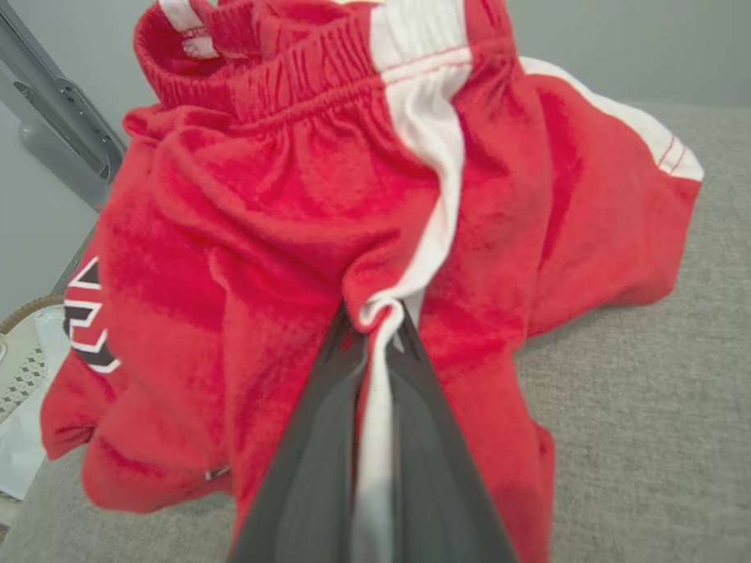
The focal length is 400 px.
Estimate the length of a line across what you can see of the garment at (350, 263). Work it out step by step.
True span ≈ 14.4 cm
Edge pixels: (101, 213), (583, 311)
Span in the image = √((583 − 101)² + (311 − 213)²) = 492 px
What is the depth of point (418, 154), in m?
0.094
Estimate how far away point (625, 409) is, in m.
0.116
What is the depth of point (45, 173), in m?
0.524
